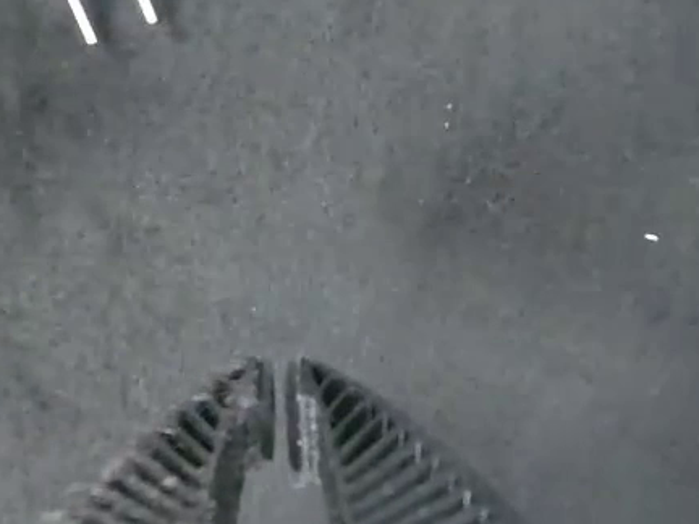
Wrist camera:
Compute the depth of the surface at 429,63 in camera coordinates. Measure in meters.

0.152 meters

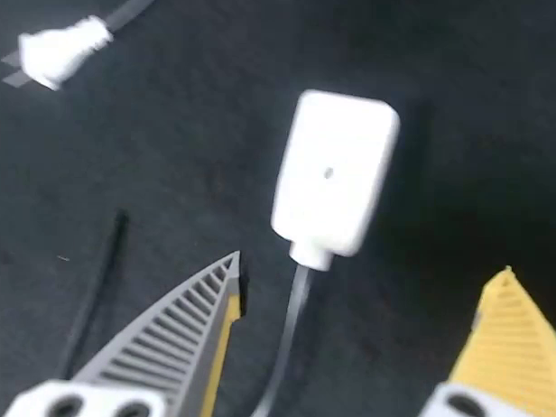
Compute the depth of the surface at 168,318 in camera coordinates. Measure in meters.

0.096 meters

